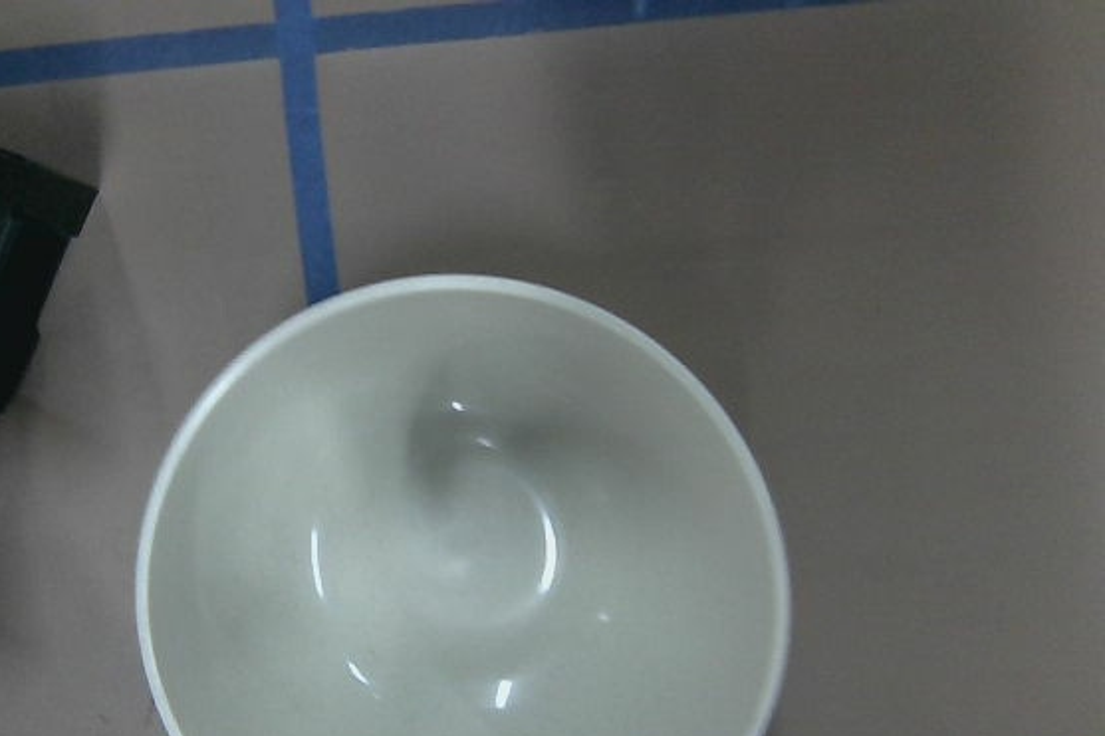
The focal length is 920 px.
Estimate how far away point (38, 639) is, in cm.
28.5
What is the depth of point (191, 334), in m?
0.270
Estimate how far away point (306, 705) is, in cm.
26.0
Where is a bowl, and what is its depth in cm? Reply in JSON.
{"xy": [463, 566], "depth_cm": 27.9}
